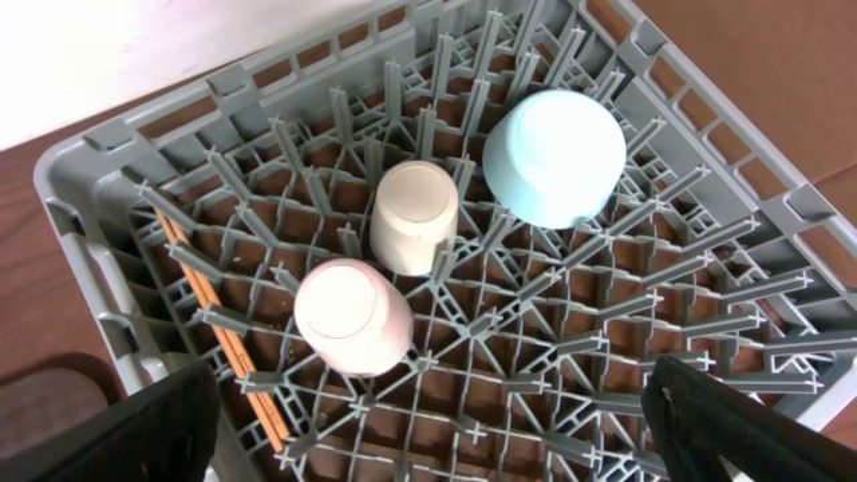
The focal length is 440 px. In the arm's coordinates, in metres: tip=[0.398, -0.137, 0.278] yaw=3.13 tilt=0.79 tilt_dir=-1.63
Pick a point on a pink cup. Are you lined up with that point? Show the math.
Pink cup: pixel (352, 309)
Spot straight below the gripper: (406, 402)
Gap right in the picture ≈ -0.035 m
Gap up in the picture ≈ 0.051 m
Picture right, in the arm's axes = (cos(yaw), sin(yaw)) = (cos(3.13), sin(3.13)) = (-1.000, 0.012)
Picture up, in the arm's axes = (-sin(yaw), cos(yaw)) = (-0.012, -1.000)
Move = gap right * picture right + gap up * picture up = -0.035 * (-1.000, 0.012) + 0.051 * (-0.012, -1.000) = (0.034, -0.051) m
Target = tip + move = (0.398, -0.137) + (0.034, -0.051) = (0.432, -0.188) m
Length of the move = sqrt(0.034^2 + (-0.051)^2) = 0.061 m
Lined up (within 0.02 m)? 0.061 >= 0.02, so no
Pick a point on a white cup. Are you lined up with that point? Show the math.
White cup: pixel (415, 212)
Spot straight below the gripper: (406, 402)
Gap right in the picture ≈ 0.002 m
Gap up in the picture ≈ 0.122 m
Picture right, in the arm's axes = (cos(yaw), sin(yaw)) = (cos(3.13), sin(3.13)) = (-1.000, 0.012)
Picture up, in the arm's axes = (-sin(yaw), cos(yaw)) = (-0.012, -1.000)
Move = gap right * picture right + gap up * picture up = 0.002 * (-1.000, 0.012) + 0.122 * (-0.012, -1.000) = (-0.003, -0.122) m
Target = tip + move = (0.398, -0.137) + (-0.003, -0.122) = (0.395, -0.259) m
Length of the move = sqrt((-0.003)^2 + (-0.122)^2) = 0.122 m
Lined up (within 0.02 m)? 0.122 >= 0.02, so no
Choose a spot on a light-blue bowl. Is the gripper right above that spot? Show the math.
Light-blue bowl: pixel (555, 145)
Spot straight below the gripper: (406, 402)
Gap right in the picture ≈ 0.109 m
Gap up in the picture ≈ 0.188 m
Picture right, in the arm's axes = (cos(yaw), sin(yaw)) = (cos(3.13), sin(3.13)) = (-1.000, 0.012)
Picture up, in the arm's axes = (-sin(yaw), cos(yaw)) = (-0.012, -1.000)
Move = gap right * picture right + gap up * picture up = 0.109 * (-1.000, 0.012) + 0.188 * (-0.012, -1.000) = (-0.111, -0.187) m
Target = tip + move = (0.398, -0.137) + (-0.111, -0.187) = (0.287, -0.324) m
Length of the move = sqrt((-0.111)^2 + (-0.187)^2) = 0.217 m
Lined up (within 0.02 m)? 0.217 >= 0.02, so no
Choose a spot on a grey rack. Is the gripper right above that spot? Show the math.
Grey rack: pixel (721, 268)
Spot straight below the gripper: (406, 402)
Gap right in the picture ≈ 0.282 m
Gap up in the picture ≈ 0.116 m
Picture right, in the arm's axes = (cos(yaw), sin(yaw)) = (cos(3.13), sin(3.13)) = (-1.000, 0.012)
Picture up, in the arm's axes = (-sin(yaw), cos(yaw)) = (-0.012, -1.000)
Move = gap right * picture right + gap up * picture up = 0.282 * (-1.000, 0.012) + 0.116 * (-0.012, -1.000) = (-0.283, -0.113) m
Target = tip + move = (0.398, -0.137) + (-0.283, -0.113) = (0.115, -0.250) m
Length of the move = sqrt((-0.283)^2 + (-0.113)^2) = 0.305 m
Lined up (within 0.02 m)? 0.305 >= 0.02, so no
